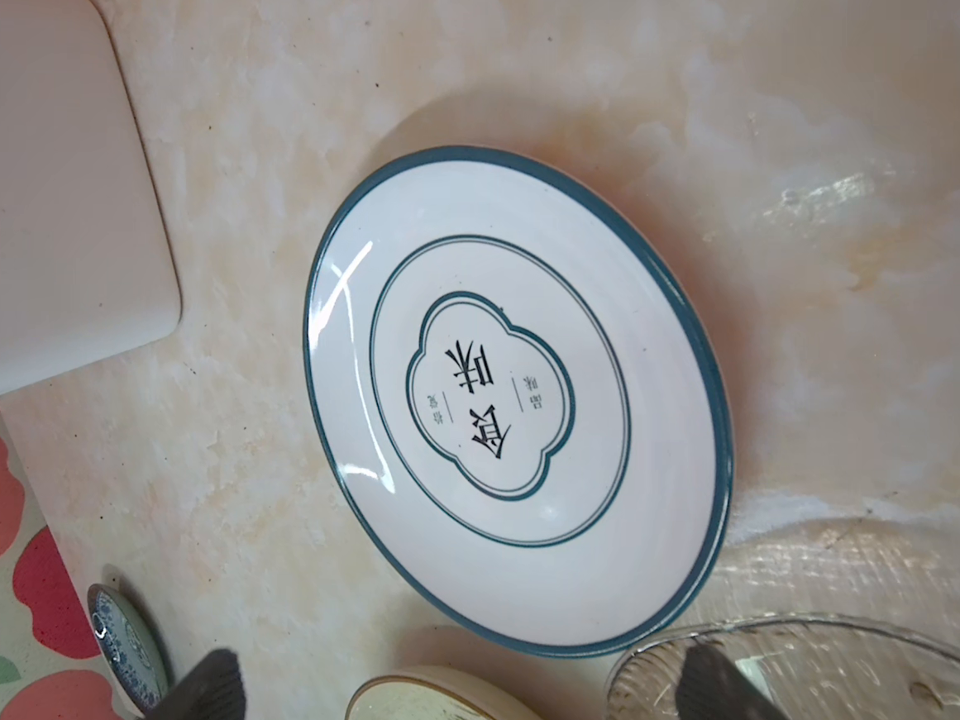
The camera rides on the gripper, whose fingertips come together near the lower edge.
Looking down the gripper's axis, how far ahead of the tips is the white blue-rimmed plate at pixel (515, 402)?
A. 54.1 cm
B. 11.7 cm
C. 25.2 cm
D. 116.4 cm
B
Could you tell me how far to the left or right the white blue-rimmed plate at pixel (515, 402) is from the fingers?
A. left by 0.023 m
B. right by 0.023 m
B
